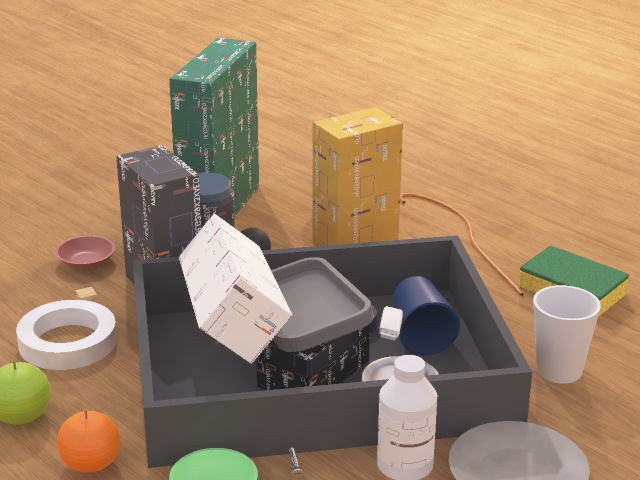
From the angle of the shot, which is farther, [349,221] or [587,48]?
[587,48]

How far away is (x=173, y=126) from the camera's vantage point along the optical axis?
5.446ft

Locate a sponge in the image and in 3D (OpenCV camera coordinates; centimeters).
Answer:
(575,274), at (31.8, 4.3, 158.0)

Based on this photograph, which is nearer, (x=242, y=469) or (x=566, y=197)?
(x=242, y=469)

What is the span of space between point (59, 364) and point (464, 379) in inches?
18.31

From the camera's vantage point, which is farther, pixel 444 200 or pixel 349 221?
pixel 444 200

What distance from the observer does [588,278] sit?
1.572m

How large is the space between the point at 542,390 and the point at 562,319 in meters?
0.092

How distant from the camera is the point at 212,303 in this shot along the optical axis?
129.4 cm

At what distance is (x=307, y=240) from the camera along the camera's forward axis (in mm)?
1718

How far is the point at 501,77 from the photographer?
2247 millimetres

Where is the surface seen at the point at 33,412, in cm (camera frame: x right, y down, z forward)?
(-30.1, 18.1, 133.4)

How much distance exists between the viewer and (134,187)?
4.997 feet

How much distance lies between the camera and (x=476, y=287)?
1.467 metres

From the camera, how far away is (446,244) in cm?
156.6

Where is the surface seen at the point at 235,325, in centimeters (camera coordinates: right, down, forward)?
(-8.6, 8.7, 128.7)

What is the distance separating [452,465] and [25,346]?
512mm

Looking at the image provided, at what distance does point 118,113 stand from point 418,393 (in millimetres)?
1025
